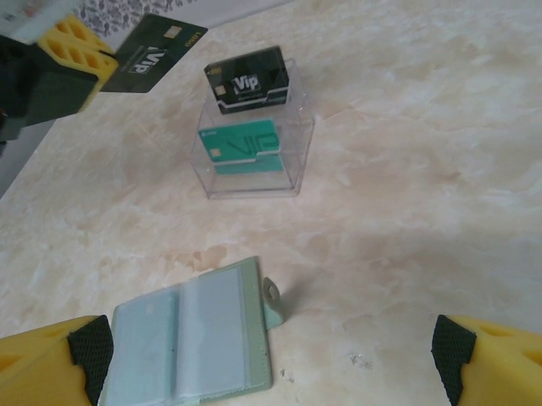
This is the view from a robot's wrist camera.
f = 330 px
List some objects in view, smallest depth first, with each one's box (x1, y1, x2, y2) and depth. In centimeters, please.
light green card holder: [101, 257, 284, 406]; 26.6 cm
teal VIP card: [199, 119, 283, 174]; 32.2 cm
clear plastic card stand: [191, 59, 314, 199]; 33.2 cm

